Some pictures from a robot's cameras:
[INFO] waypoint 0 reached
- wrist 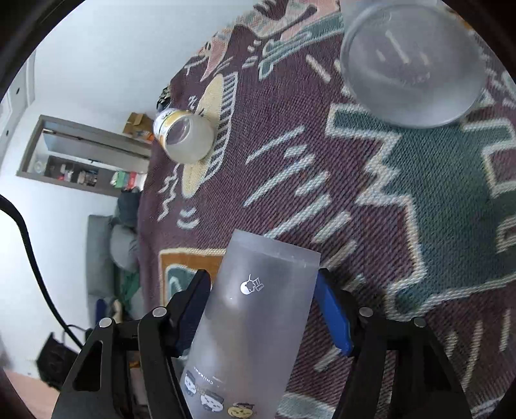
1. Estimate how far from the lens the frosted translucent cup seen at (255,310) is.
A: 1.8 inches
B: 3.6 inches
B: 3.6 inches
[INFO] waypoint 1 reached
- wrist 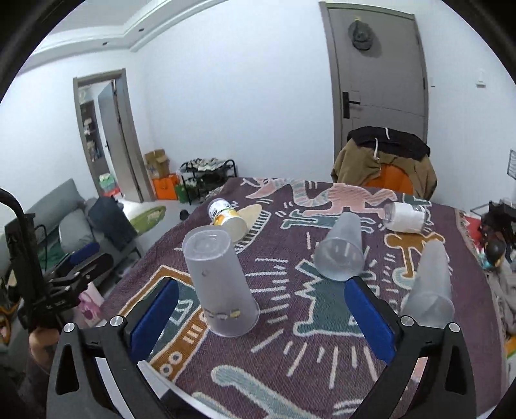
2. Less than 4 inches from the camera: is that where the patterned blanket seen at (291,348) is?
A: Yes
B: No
B: No
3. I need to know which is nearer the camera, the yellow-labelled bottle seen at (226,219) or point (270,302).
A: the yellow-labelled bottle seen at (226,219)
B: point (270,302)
B: point (270,302)
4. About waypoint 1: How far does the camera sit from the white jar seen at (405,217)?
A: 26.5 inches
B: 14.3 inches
B: 14.3 inches
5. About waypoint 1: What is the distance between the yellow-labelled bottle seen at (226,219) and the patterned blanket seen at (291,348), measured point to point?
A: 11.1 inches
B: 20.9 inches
A: 11.1 inches
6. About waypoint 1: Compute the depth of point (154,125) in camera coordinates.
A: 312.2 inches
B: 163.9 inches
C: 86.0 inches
C: 86.0 inches
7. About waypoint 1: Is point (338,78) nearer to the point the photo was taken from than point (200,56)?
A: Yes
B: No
A: Yes
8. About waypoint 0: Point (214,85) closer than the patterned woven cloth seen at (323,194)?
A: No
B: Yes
A: No
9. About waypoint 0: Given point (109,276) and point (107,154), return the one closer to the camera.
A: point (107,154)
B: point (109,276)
B: point (109,276)
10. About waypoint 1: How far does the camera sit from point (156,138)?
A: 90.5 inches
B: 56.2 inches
A: 90.5 inches
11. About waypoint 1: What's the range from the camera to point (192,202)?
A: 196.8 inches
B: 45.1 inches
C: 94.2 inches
C: 94.2 inches
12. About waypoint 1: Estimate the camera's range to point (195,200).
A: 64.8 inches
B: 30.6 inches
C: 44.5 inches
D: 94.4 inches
D: 94.4 inches
